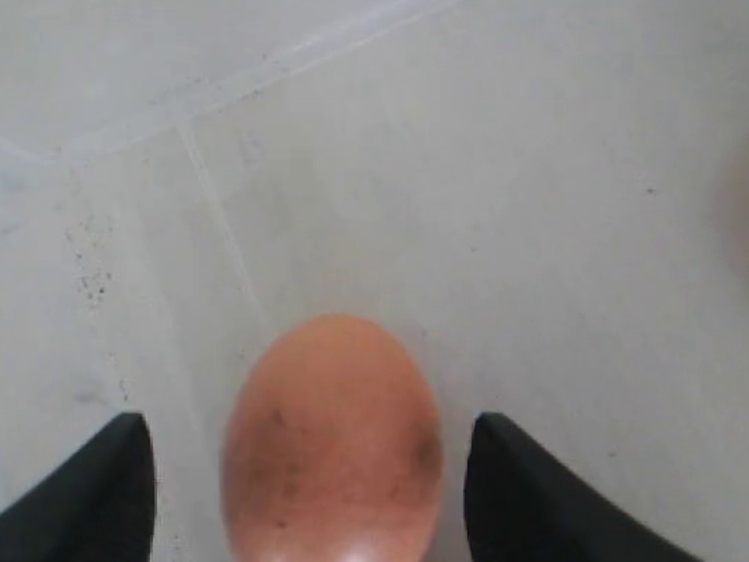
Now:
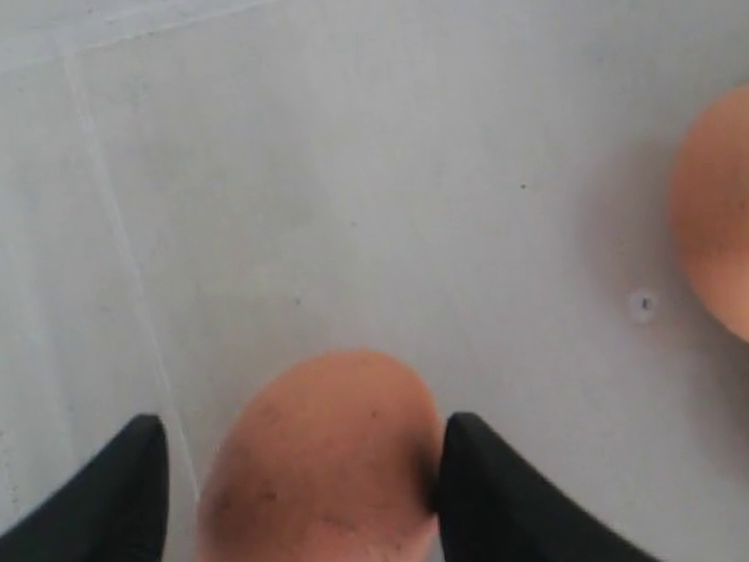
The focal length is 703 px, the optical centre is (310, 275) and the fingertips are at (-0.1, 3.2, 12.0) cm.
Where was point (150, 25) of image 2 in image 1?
[255, 83]
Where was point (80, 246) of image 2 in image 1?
[209, 294]
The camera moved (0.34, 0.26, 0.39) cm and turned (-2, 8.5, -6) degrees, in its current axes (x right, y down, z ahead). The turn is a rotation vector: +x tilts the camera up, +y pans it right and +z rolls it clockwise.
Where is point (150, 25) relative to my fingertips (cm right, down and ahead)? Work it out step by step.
In image 1: (255, 83)
Lens distortion: small, but the point shifts too little to triangulate reliably
Depth ~ 17.3 cm
Right of the camera = (x - centre x) * depth / focal length = (150 - 310) * 17.3 / 703 = -3.9 cm
Down from the camera = (y - centre y) * depth / focal length = (25 - 275) * 17.3 / 703 = -6.2 cm
Offset = (right, down, depth) - fingertips = (-3.9, -6.2, 17.3) - (-0.1, 3.2, 12.0) = (-3.8, -9.4, 5.3) cm
Between the fingers? no
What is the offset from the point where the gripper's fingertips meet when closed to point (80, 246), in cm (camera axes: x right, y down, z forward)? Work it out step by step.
In image 1: (209, 294)
Lens distortion: small, but the point shifts too little to triangulate reliably
Depth ~ 16.6 cm
Right of the camera = (x - centre x) * depth / focal length = (80 - 310) * 16.6 / 703 = -5.4 cm
Down from the camera = (y - centre y) * depth / focal length = (246 - 275) * 16.6 / 703 = -0.7 cm
Offset = (right, down, depth) - fingertips = (-5.4, -0.7, 16.6) - (-0.1, 3.2, 12.0) = (-5.3, -3.9, 4.6) cm
Between the fingers? no
